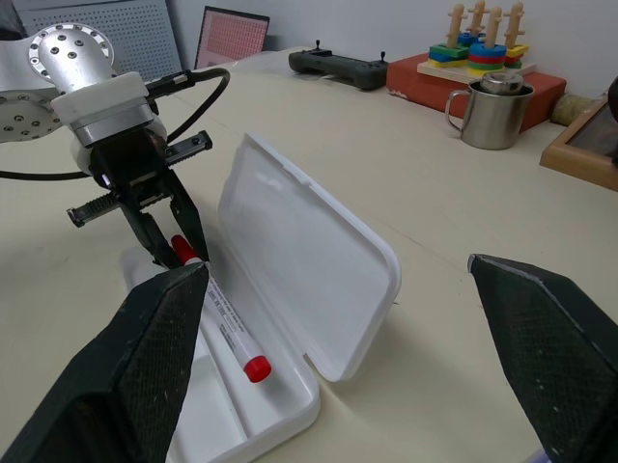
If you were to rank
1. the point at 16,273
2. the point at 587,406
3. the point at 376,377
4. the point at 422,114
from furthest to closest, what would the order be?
1. the point at 422,114
2. the point at 16,273
3. the point at 376,377
4. the point at 587,406

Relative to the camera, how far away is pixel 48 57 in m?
0.26

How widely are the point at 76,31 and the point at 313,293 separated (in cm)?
25.4

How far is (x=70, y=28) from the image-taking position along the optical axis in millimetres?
269

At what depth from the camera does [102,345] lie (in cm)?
6.2

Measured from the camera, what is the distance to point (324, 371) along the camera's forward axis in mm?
231

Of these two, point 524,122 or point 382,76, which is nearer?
point 524,122

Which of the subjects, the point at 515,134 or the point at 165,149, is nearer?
the point at 165,149

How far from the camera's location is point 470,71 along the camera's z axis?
20.58 inches

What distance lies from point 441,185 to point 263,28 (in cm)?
77.8

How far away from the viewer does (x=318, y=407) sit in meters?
0.22

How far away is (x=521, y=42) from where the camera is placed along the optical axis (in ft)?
1.89

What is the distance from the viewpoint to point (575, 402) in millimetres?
63

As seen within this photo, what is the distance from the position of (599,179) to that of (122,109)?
1.541 feet

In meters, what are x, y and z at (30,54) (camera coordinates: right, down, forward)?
(-0.195, -0.127, 0.262)

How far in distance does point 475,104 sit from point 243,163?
31.3cm

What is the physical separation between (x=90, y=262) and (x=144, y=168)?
115mm

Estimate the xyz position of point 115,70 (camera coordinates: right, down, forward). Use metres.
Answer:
(-0.141, -0.121, 0.275)

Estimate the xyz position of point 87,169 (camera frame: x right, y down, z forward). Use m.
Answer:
(-0.162, -0.048, 0.278)

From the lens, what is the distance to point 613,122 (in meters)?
0.45

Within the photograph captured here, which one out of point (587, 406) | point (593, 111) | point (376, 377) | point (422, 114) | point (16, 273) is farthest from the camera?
point (422, 114)

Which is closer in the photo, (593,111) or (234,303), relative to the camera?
(234,303)

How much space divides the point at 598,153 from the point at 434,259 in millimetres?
267
